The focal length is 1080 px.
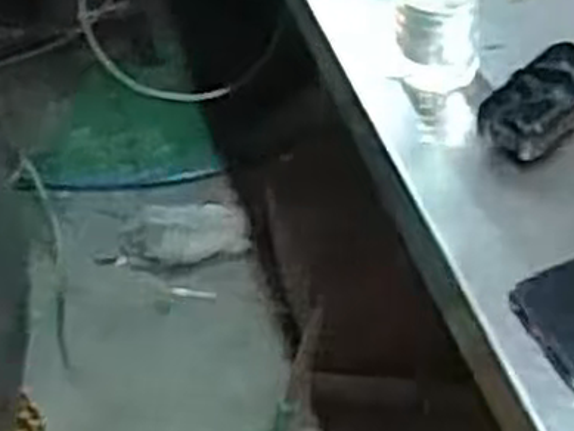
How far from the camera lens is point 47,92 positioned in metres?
2.127

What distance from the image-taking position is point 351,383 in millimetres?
1546

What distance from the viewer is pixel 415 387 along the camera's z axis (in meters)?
1.520

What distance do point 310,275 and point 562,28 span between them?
773 millimetres

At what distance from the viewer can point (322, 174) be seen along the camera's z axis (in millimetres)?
2022

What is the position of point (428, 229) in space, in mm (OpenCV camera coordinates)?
(88, 9, 669)

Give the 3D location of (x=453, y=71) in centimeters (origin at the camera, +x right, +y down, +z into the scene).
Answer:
(11.9, -10.3, 75.9)

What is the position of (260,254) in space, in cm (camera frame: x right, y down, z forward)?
(-4.0, 6.2, 179.8)

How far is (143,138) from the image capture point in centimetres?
212.1

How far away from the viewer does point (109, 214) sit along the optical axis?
193.8 cm

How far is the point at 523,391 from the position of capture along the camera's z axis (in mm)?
571

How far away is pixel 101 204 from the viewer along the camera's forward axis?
1965 millimetres

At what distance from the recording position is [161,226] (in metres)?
1.884
